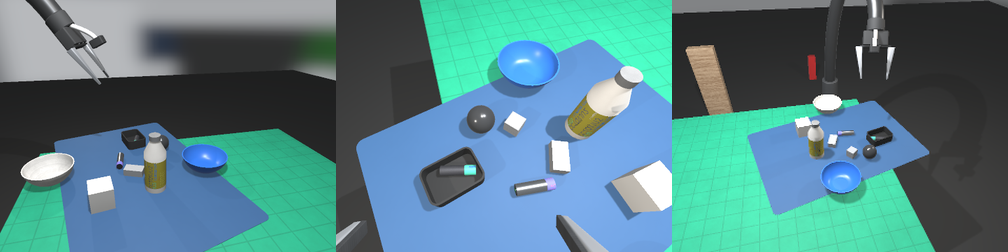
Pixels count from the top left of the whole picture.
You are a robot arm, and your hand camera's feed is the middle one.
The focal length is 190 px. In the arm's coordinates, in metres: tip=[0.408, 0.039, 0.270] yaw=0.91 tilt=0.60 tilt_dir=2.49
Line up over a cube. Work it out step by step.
Cube: pixel (649, 188)
Going straight down, the gripper lands at: (478, 221)
Gap right in the image ~ 0.266 m
Gap up in the image ~ 0.039 m
Image right, in the arm's axes = (cos(yaw), sin(yaw)) = (cos(0.91), sin(0.91)) = (0.614, 0.790)
Image up, in the arm's axes = (-sin(yaw), cos(yaw)) = (-0.790, 0.614)
Move = gap right * image right + gap up * image up = 0.266 * (0.614, 0.790) + 0.039 * (-0.790, 0.614) = (0.133, 0.234) m
Goal = tip + move = (0.408, 0.039) + (0.133, 0.234) = (0.541, 0.273) m
Length of the move = sqrt(0.133**2 + 0.234**2) = 0.269 m
Lined up already (within 0.02 m)? 0.269 >= 0.02, so no
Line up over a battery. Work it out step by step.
Battery: pixel (457, 170)
Going straight down, the gripper lands at: (478, 221)
Gap right in the image ~ -0.035 m
Gap up in the image ~ 0.083 m
Image right, in the arm's axes = (cos(yaw), sin(yaw)) = (cos(0.91), sin(0.91)) = (0.614, 0.790)
Image up, in the arm's axes = (-sin(yaw), cos(yaw)) = (-0.790, 0.614)
Move = gap right * image right + gap up * image up = -0.035 * (0.614, 0.790) + 0.083 * (-0.790, 0.614) = (-0.087, 0.023) m
Goal = tip + move = (0.408, 0.039) + (-0.087, 0.023) = (0.321, 0.062) m
Length of the move = sqrt((-0.087)**2 + 0.023**2) = 0.090 m
Lined up already (within 0.02 m)? 0.090 >= 0.02, so no
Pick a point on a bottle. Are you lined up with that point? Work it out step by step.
Bottle: pixel (602, 103)
Going straight down, the gripper lands at: (478, 221)
Gap right in the image ~ 0.197 m
Gap up in the image ~ 0.157 m
Image right, in the arm's axes = (cos(yaw), sin(yaw)) = (cos(0.91), sin(0.91)) = (0.614, 0.790)
Image up, in the arm's axes = (-sin(yaw), cos(yaw)) = (-0.790, 0.614)
Move = gap right * image right + gap up * image up = 0.197 * (0.614, 0.790) + 0.157 * (-0.790, 0.614) = (-0.003, 0.252) m
Goal = tip + move = (0.408, 0.039) + (-0.003, 0.252) = (0.405, 0.291) m
Length of the move = sqrt((-0.003)**2 + 0.252**2) = 0.252 m
Lined up (within 0.02 m)? 0.252 >= 0.02, so no
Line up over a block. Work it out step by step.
Block: pixel (559, 156)
Going straight down, the gripper lands at: (478, 221)
Gap right in the image ~ 0.152 m
Gap up in the image ~ 0.103 m
Image right, in the arm's axes = (cos(yaw), sin(yaw)) = (cos(0.91), sin(0.91)) = (0.614, 0.790)
Image up, in the arm's axes = (-sin(yaw), cos(yaw)) = (-0.790, 0.614)
Move = gap right * image right + gap up * image up = 0.152 * (0.614, 0.790) + 0.103 * (-0.790, 0.614) = (0.012, 0.183) m
Goal = tip + move = (0.408, 0.039) + (0.012, 0.183) = (0.420, 0.222) m
Length of the move = sqrt(0.012**2 + 0.183**2) = 0.183 m
Lined up already (within 0.02 m)? 0.183 >= 0.02, so no
